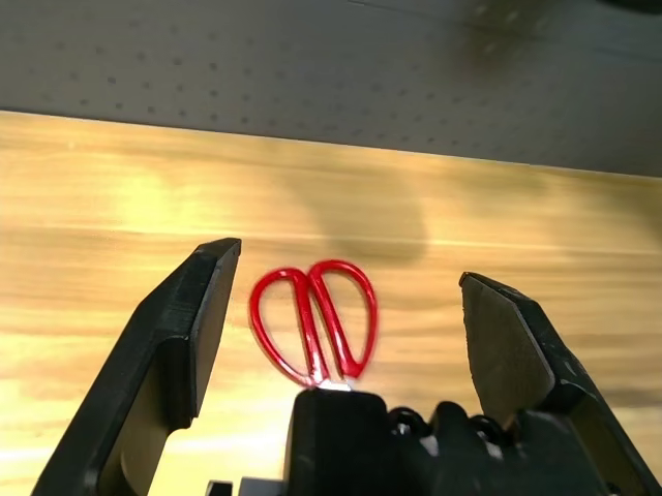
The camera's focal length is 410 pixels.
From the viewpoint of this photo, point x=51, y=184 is thirty-one centimetres away.
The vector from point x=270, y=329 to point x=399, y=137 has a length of twenty-one centimetres.
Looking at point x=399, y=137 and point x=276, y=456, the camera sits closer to point x=276, y=456.
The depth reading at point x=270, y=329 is twenty-seven centimetres.
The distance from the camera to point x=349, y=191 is thirty-four centimetres.
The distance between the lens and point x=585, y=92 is thirty-five centimetres.
